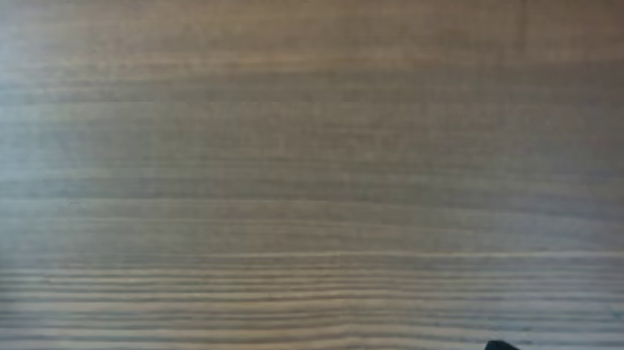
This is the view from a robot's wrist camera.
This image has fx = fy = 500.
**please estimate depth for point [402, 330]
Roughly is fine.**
~33 cm

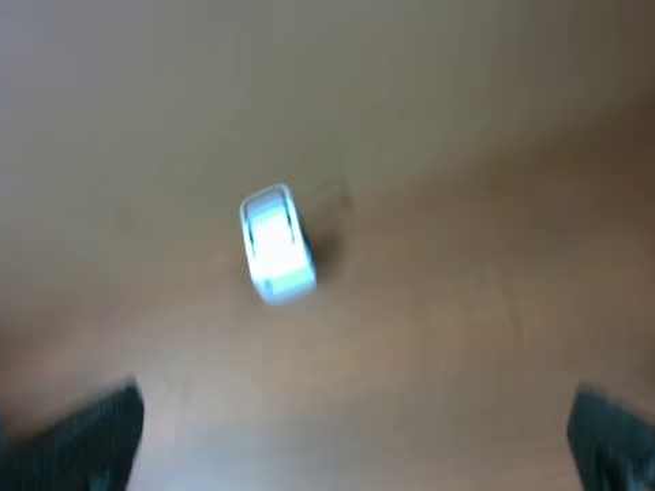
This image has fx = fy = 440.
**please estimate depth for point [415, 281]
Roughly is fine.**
~57 cm

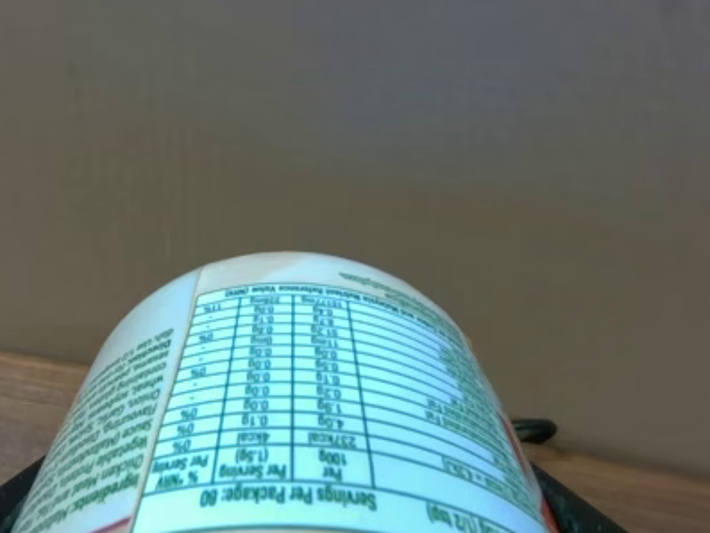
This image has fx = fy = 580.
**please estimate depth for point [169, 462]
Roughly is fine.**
~6 cm

